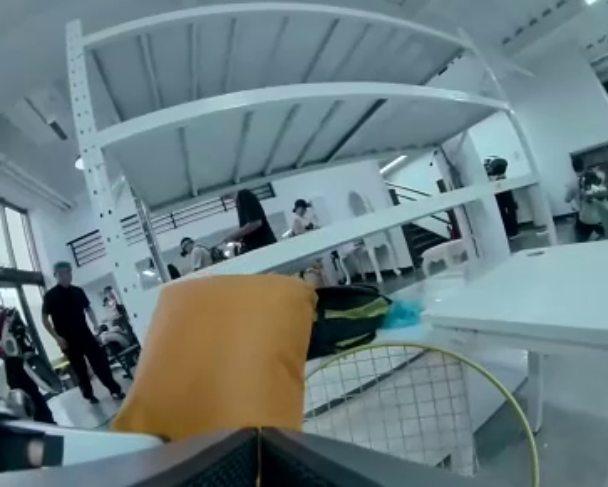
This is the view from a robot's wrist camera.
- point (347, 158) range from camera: 59 inches
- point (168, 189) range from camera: 39 inches
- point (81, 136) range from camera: 19 inches
